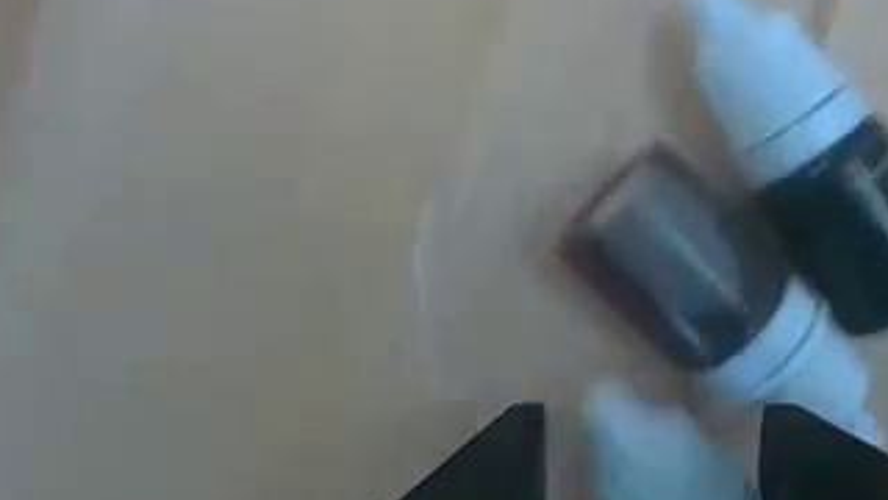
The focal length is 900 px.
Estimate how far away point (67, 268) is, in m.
0.111
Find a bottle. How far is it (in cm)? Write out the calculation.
Position in the image: (878, 248)
Edge pixels: (755, 186), (870, 109)
Size in the image = √((870 - 755)² + (186 - 109)²) = 138 px
Physical size ≈ 1.7 cm
Depth = focal length · physical size / size in the image = 900 · 1.7 / 138 = 11.1 cm
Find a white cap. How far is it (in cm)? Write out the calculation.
Position in the image: (783, 101)
Edge pixels: (709, 102), (809, 36)
Size in the image = √((809 - 709)² + (102 - 36)²) = 120 px
Physical size ≈ 1.5 cm
Depth = focal length · physical size / size in the image = 900 · 1.5 / 120 = 11.2 cm
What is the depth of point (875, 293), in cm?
11.3
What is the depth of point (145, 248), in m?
0.112
